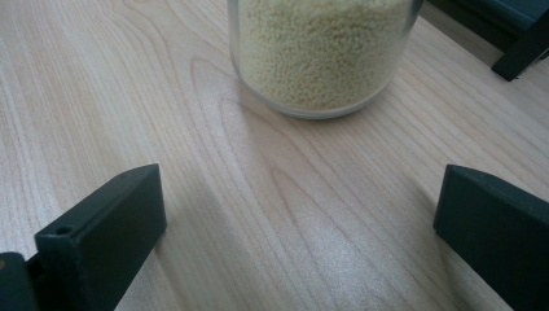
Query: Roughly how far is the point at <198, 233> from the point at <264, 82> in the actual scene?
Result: Around 0.051 m.
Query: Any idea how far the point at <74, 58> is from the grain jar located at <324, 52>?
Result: Around 0.111 m.
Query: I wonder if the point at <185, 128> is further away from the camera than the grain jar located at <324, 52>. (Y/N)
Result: Y.
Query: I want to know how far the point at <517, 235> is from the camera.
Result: Around 0.055 m.
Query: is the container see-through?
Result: yes, it's clear
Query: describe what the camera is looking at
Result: a clear container filled with small pale yellow grains sits on a light wood-grain table, with its top cut off by the edge of the photo. two dark gripper fingers reach in from the lower left and lower right. part of something dark is visible in the top right corner.
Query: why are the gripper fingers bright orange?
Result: they aren't orange, they're dark, almost black
